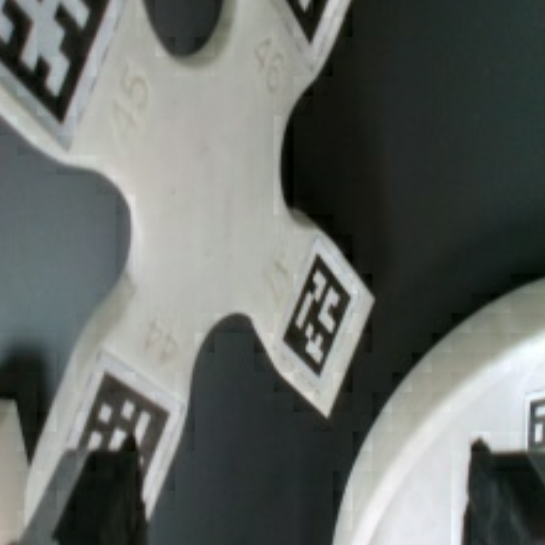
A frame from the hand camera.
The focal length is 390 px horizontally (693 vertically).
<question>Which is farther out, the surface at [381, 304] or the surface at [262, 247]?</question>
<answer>the surface at [381, 304]</answer>
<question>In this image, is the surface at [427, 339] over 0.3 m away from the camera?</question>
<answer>no</answer>
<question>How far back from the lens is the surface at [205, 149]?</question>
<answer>approx. 0.101 m</answer>
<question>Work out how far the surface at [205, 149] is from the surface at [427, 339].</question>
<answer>approx. 0.101 m</answer>
